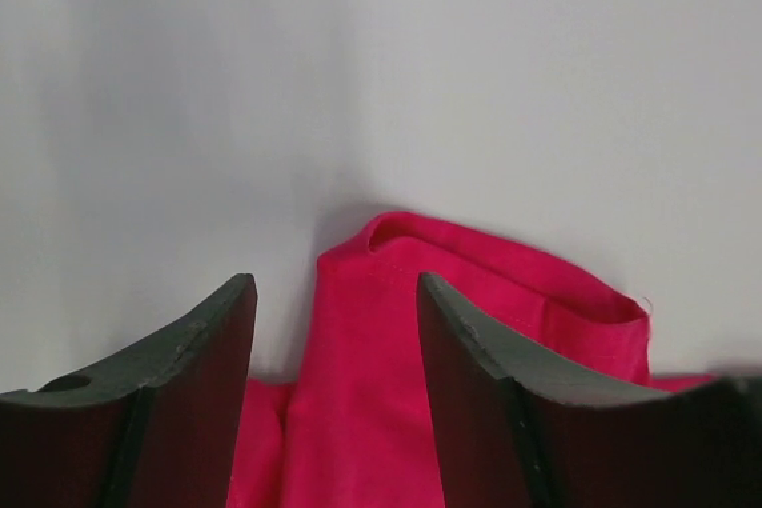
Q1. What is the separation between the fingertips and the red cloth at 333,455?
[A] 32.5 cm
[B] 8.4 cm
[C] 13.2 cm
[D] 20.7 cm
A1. [B]

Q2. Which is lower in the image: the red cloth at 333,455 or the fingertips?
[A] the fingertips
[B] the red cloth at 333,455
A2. [B]

